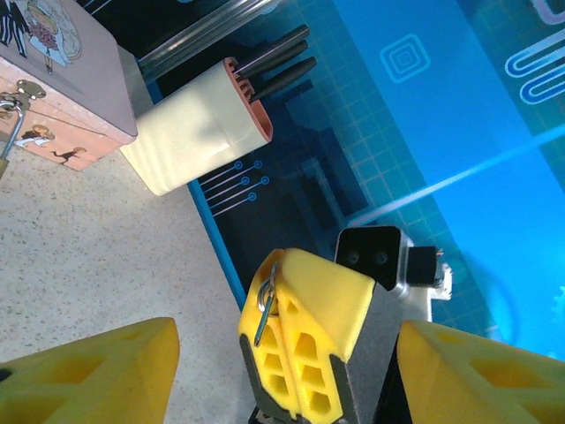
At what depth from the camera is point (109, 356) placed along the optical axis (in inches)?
2.73

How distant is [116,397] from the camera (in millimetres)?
62

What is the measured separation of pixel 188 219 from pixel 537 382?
589 mm

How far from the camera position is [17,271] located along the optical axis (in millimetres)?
288

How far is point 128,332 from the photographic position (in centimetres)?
8.1

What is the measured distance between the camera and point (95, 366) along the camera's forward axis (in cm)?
7.0

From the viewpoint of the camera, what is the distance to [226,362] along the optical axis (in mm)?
519

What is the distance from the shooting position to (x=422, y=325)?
3.28 inches

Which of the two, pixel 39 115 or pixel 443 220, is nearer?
pixel 39 115

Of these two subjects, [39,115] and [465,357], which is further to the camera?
[39,115]

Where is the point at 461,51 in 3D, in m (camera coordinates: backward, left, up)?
(-0.618, -0.325, 0.290)

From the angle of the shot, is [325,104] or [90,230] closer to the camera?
[90,230]

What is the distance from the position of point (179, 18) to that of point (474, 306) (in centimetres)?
78.8

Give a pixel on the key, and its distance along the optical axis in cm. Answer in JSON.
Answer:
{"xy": [266, 307], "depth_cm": 12.0}

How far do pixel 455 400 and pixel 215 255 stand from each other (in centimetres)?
60.6

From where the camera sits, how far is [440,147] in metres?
0.63

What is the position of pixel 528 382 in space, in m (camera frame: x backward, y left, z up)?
(-0.064, -0.047, -0.032)
